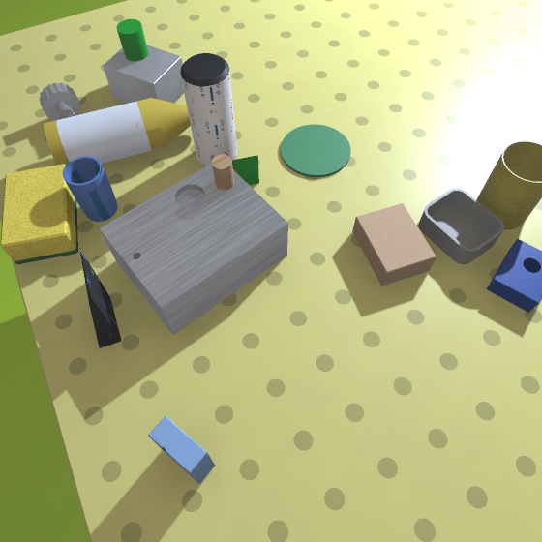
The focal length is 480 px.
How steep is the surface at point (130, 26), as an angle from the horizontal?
Approx. 0 deg
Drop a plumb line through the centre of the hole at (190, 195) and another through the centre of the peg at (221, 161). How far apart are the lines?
Approx. 1.6 in
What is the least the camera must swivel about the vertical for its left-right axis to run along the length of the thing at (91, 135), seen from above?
Approx. 20 deg
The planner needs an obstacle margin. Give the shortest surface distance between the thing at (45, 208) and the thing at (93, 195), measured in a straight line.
Approx. 0.3 in
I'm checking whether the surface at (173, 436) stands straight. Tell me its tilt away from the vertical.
Approx. 90 deg
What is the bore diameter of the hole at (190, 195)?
Approx. 1.3 in
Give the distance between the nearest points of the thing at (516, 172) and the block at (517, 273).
Approx. 1.1 in
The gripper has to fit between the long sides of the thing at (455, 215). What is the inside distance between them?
Approx. 2.2 in
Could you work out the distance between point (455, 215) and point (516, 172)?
Approx. 3.3 in
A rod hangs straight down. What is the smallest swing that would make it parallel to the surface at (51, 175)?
Approx. 90 deg
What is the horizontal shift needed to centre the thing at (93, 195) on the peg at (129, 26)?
Approx. 8.9 in
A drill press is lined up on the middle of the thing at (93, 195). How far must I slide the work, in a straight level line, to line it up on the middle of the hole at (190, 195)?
Approx. 4.9 in
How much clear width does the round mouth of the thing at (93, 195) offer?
Approx. 1.5 in
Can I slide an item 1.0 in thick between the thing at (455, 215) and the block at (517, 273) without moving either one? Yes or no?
No
